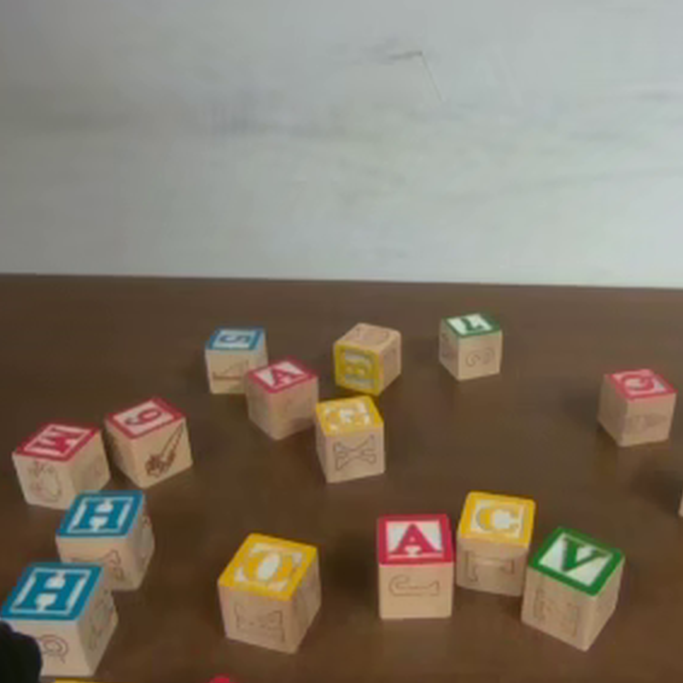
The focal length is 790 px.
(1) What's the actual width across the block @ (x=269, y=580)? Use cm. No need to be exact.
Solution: 4cm
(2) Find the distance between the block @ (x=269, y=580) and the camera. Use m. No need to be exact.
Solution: 0.30m
